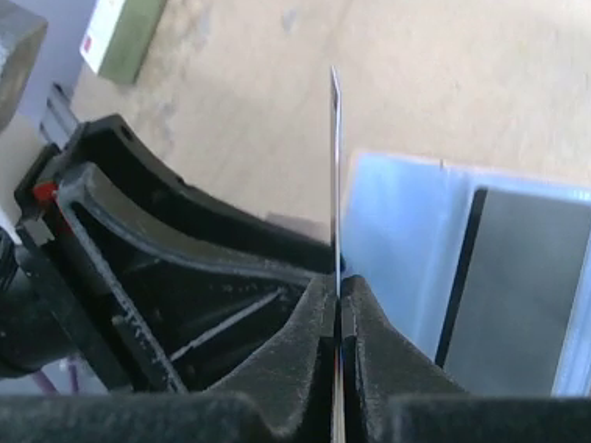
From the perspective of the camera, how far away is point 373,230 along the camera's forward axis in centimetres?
29.9

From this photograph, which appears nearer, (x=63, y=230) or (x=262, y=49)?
(x=63, y=230)

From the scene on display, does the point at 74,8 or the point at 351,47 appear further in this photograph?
the point at 74,8

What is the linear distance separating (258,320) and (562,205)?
0.412 ft

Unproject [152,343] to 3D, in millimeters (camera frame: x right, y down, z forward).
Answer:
(-52, 45, 230)

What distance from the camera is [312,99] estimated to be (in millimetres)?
354

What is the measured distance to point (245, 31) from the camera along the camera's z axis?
16.58 inches

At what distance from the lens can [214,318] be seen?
0.240m

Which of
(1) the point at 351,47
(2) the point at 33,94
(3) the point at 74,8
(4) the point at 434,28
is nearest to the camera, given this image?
(4) the point at 434,28

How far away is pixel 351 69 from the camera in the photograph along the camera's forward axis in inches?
13.01

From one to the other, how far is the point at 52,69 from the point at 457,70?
1.783ft

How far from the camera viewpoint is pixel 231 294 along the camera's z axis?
9.36 inches

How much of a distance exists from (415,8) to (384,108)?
2.02 inches

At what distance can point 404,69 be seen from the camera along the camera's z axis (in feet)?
0.985

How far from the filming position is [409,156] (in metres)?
0.289

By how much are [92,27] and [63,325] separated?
40.2 cm

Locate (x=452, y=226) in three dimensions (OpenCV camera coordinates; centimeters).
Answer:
(6.8, 0.2, 26.0)

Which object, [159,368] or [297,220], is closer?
[159,368]

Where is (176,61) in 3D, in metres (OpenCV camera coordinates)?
(-0.093, -0.127, 0.495)

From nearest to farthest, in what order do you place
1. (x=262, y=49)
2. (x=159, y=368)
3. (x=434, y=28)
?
(x=159, y=368) < (x=434, y=28) < (x=262, y=49)

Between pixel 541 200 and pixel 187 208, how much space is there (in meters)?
0.142

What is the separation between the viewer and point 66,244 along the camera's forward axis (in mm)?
217

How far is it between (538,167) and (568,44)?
0.163 feet
